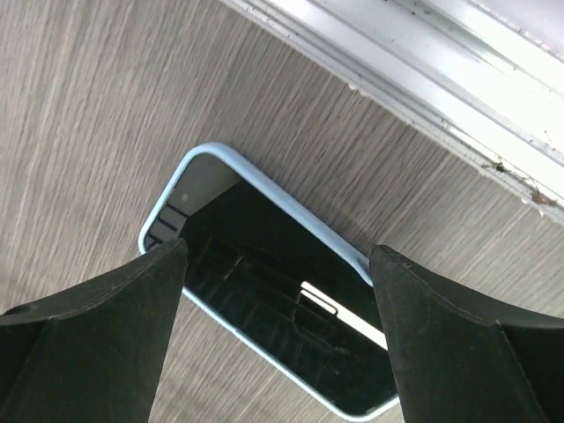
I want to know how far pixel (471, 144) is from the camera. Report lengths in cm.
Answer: 15 centimeters
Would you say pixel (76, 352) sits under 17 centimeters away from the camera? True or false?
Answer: true
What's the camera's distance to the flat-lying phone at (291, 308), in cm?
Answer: 17 centimeters
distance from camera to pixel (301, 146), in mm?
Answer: 151 millimeters
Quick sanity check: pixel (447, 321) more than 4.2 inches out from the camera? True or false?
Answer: false
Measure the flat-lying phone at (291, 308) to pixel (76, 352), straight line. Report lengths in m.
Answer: 0.11 meters
